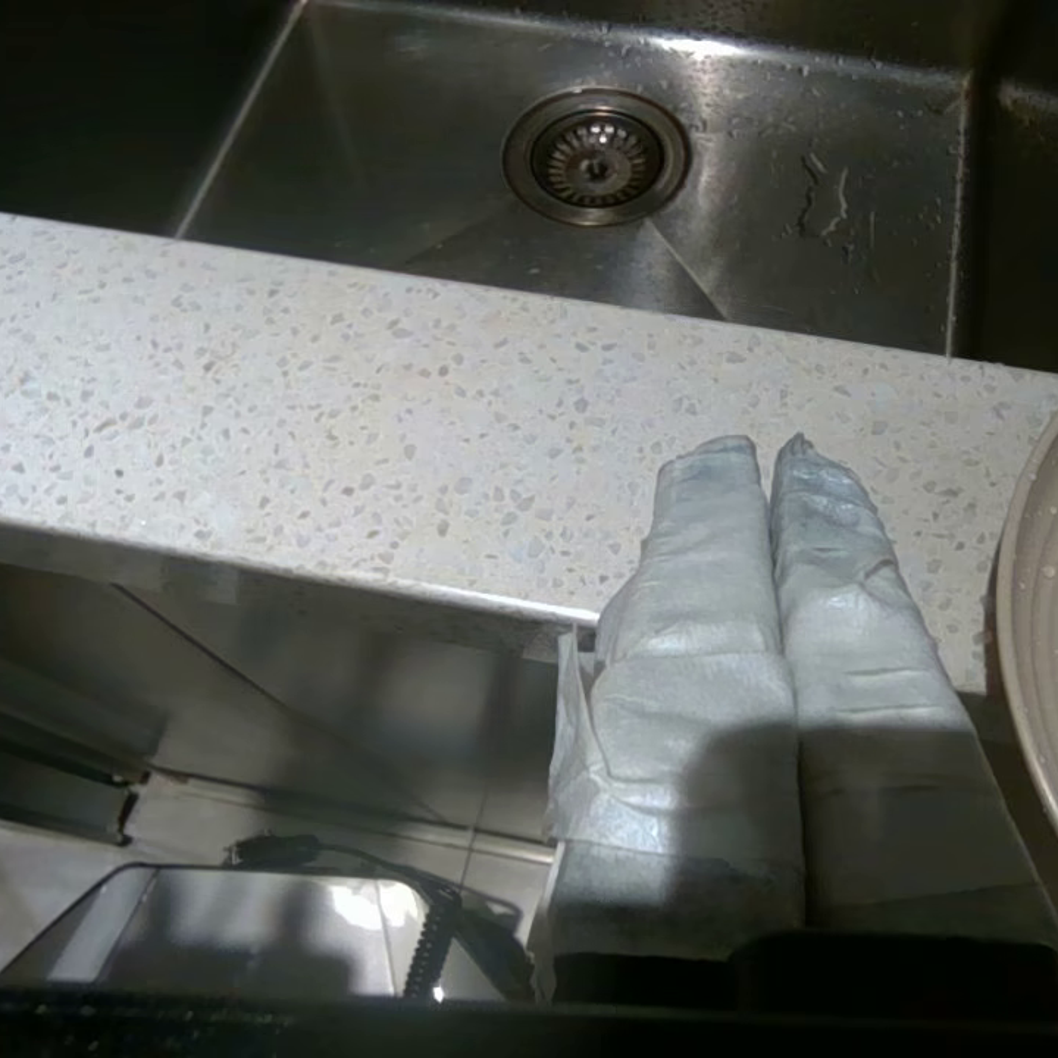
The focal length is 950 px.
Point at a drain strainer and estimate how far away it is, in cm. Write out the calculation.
Position in the image: (595, 156)
Edge pixels: (504, 157), (686, 157)
Size in the image = 686 - 504 = 182 px
True size ≈ 11.8 cm
Distance = focal length × true size / size in the image = 950 × 11.8 / 182 = 61.6 cm
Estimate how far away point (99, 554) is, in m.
0.27
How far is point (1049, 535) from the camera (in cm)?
26.1
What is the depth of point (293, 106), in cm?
62.7
